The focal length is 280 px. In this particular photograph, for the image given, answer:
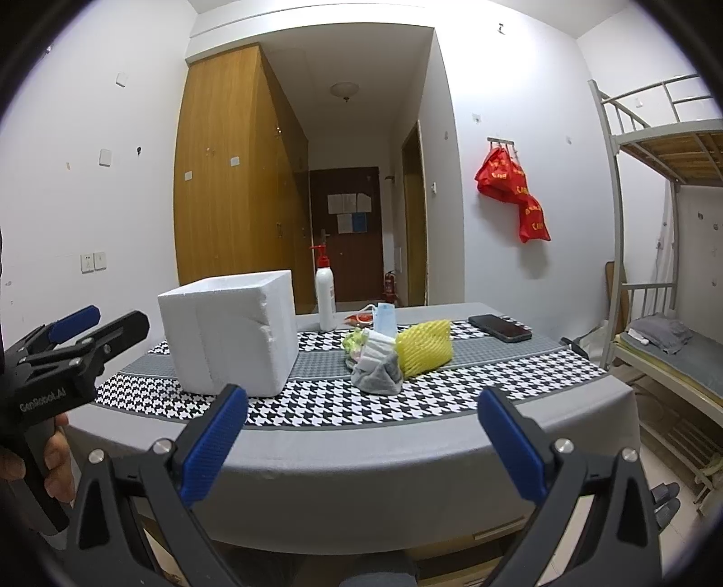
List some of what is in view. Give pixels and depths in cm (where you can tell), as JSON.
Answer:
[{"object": "grey sock", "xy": [377, 375], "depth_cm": 36.3}, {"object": "yellow foam net", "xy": [425, 348]}, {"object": "table", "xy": [362, 461], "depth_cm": 24.3}, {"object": "bunk bed", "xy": [675, 241]}, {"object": "blue mask", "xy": [384, 319], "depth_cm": 50.4}, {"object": "black phone", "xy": [499, 328], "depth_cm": 54.8}]

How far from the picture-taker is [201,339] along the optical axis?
0.337 m

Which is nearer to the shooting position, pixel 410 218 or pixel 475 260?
pixel 475 260

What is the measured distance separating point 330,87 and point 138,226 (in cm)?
222.4

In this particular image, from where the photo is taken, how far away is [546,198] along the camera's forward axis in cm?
142.9

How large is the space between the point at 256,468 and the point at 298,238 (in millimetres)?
3065

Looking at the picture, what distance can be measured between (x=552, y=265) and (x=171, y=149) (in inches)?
106.66

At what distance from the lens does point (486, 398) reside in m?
0.099

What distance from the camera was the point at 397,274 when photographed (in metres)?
3.820

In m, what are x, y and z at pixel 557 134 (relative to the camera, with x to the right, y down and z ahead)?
(1.398, -1.236, 1.307)

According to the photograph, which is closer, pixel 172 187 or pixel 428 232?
pixel 172 187

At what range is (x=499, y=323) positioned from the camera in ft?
1.908

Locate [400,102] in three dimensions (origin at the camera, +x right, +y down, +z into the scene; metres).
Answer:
(0.440, -2.337, 2.501)

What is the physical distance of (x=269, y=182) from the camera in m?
1.880

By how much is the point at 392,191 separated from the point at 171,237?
2.996m

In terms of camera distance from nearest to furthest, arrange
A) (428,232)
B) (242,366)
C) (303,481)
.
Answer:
(303,481), (242,366), (428,232)

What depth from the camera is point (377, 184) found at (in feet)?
12.635

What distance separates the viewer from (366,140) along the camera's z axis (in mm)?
3669
